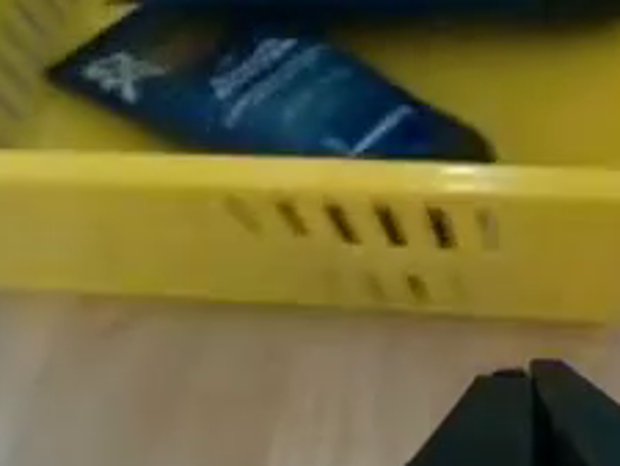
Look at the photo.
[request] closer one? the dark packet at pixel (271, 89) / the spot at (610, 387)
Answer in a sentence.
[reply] Comparing the dark packet at pixel (271, 89) and the spot at (610, 387), the smaller distance from the camera belongs to the spot at (610, 387).
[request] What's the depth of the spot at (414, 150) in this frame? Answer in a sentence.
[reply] Looking through the camera, the spot at (414, 150) is about 163 millimetres away.
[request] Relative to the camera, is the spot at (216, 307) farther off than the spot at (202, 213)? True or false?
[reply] true
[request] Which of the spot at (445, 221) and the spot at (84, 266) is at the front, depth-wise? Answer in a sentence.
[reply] Looking at the spot at (445, 221) and the spot at (84, 266), the camera sits closer to the spot at (445, 221).
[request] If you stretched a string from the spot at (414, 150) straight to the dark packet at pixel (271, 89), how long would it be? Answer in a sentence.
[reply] The real-world distance between the spot at (414, 150) and the dark packet at pixel (271, 89) is approximately 34 millimetres.
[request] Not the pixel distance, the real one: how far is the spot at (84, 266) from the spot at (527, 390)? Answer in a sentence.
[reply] The spot at (84, 266) and the spot at (527, 390) are 90 millimetres apart.
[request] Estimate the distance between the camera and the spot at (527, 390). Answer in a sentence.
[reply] The spot at (527, 390) sits 95 millimetres from the camera.
